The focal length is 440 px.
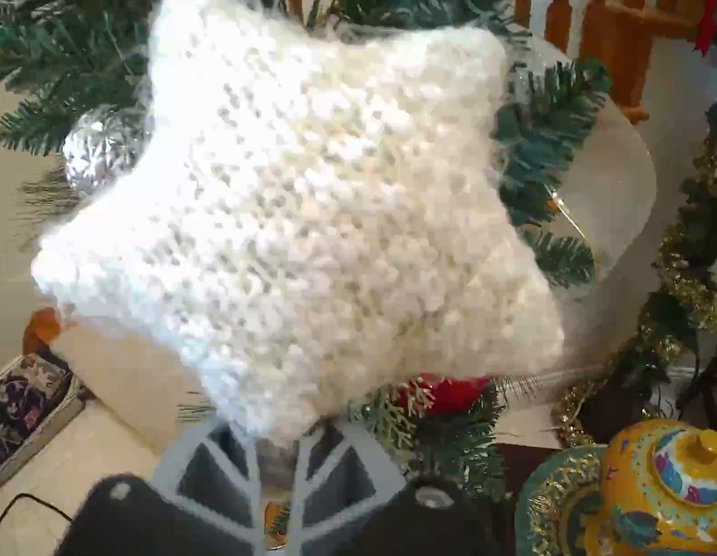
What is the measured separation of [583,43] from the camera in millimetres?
859

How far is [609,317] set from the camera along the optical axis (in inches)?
49.05

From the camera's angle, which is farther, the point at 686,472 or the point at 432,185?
the point at 686,472

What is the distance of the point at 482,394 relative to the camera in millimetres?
312

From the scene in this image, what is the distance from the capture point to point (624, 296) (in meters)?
1.189

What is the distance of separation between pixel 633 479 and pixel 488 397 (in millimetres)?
195

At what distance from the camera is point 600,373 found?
4.403 feet

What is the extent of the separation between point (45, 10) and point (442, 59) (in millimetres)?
211

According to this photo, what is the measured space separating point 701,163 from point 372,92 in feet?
3.440

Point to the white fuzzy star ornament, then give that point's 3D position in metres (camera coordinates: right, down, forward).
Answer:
(293,210), at (-0.011, -0.012, 0.079)

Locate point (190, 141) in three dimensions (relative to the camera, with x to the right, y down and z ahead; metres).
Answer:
(-0.032, -0.027, 0.080)

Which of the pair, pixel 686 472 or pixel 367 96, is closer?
pixel 367 96

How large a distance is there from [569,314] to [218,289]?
1.328 m

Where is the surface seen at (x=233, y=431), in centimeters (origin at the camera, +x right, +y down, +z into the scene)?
(-2.7, 3.4, 9.3)

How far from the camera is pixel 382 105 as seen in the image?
0.278ft

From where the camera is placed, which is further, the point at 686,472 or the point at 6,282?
the point at 6,282

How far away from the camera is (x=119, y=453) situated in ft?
4.206

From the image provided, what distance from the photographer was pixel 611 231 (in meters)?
0.254
